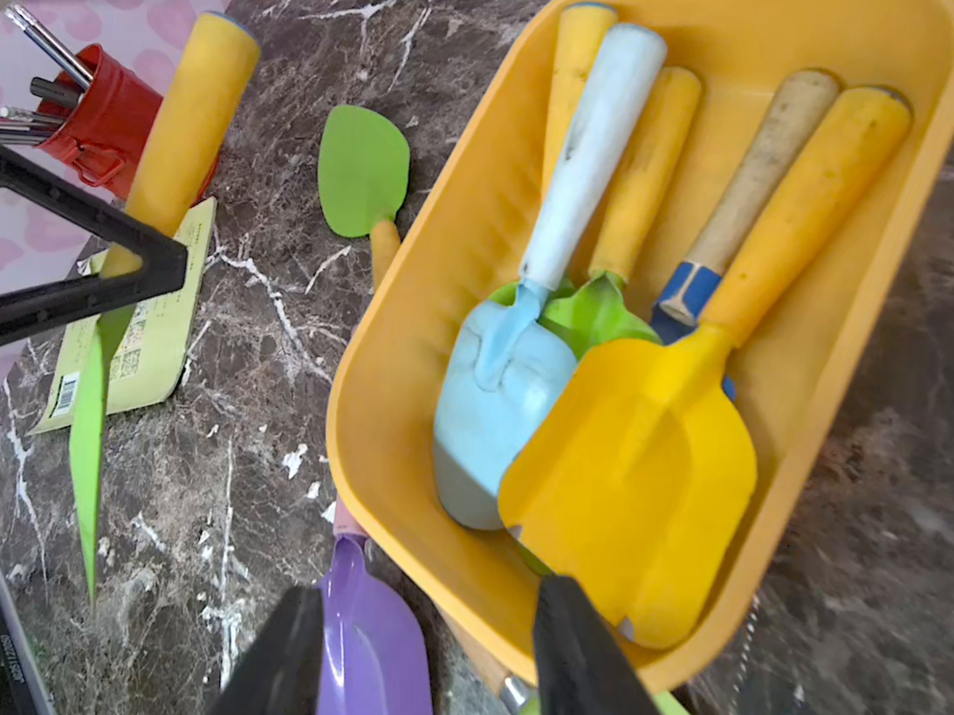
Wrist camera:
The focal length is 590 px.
The lateral move that lines the hand up with the yellow plastic shovel at pixel (629, 481) is 0.071 metres right.
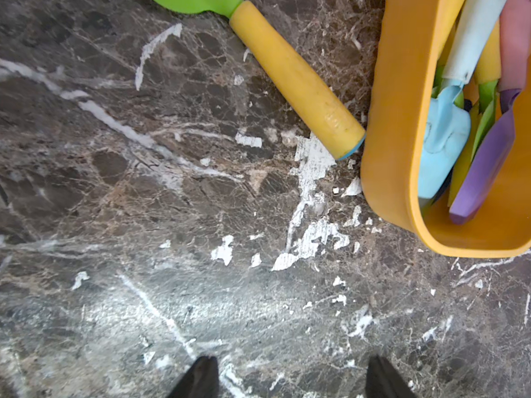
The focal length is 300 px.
The lateral move that lines the hand up with the yellow handle at pixel (306, 91) is 0.009 metres right.
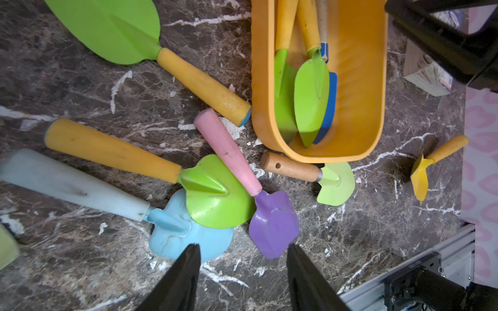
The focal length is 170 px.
The lateral move that lines the hand up with the purple shovel at pixel (274, 227) is 0.038 metres right.
